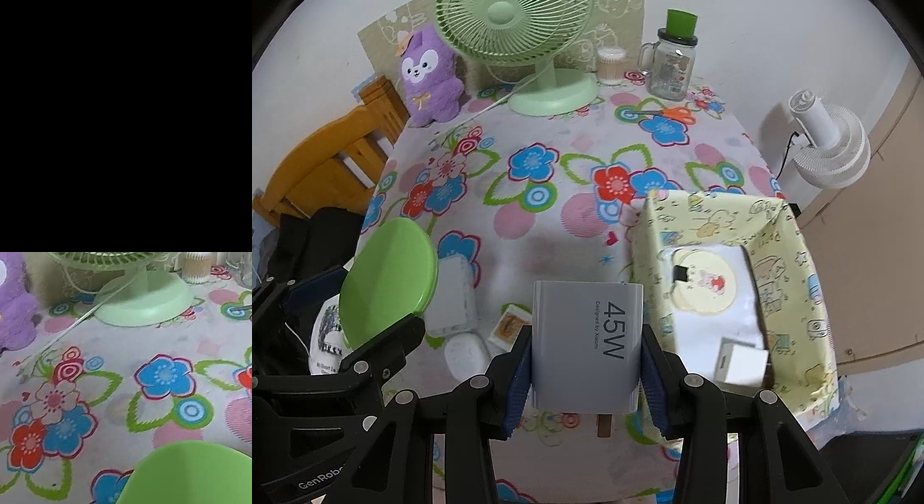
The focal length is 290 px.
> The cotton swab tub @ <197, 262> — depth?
51.1 cm
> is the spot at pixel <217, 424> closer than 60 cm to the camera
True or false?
true
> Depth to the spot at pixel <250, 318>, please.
44.2 cm
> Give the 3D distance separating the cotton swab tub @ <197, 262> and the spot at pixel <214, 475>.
48.8 cm
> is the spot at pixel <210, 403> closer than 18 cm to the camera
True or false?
false
